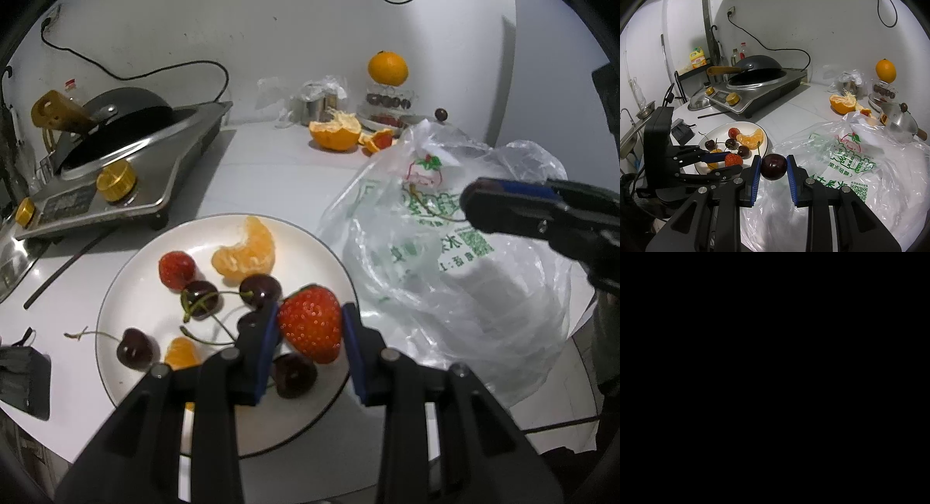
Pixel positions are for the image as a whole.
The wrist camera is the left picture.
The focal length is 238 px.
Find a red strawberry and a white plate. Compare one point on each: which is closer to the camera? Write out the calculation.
Red strawberry: pixel (312, 324), depth ≈ 10.4 cm
White plate: pixel (117, 279), depth ≈ 14.0 cm
Comparison: 10.4 < 14.0
Closer to the camera: red strawberry
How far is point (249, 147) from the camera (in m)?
0.412
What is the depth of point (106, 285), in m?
0.173
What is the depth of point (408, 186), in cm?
26.7
